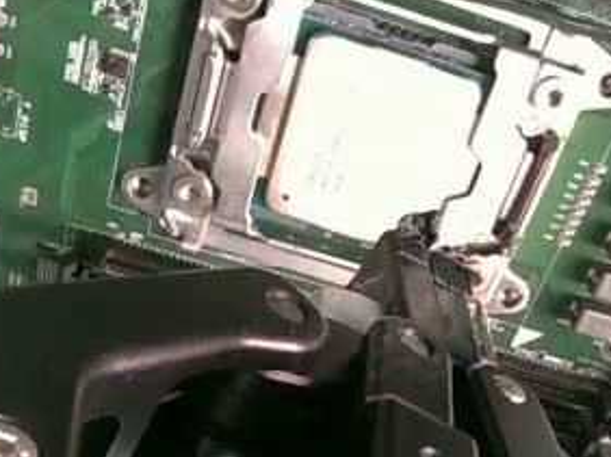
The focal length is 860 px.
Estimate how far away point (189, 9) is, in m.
0.182
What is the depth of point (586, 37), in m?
0.181
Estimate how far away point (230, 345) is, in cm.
10.2
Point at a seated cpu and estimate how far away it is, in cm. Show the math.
Location: (360, 131)
Edge pixels: (285, 117), (473, 176)
Size in the image = sqrt((473 - 285)^2 + (176 - 117)^2) = 197 px
Actual size ≈ 4.4 cm
Distance = focal length * actual size / size in the image = 860 * 4.4 / 197 = 19.2 cm
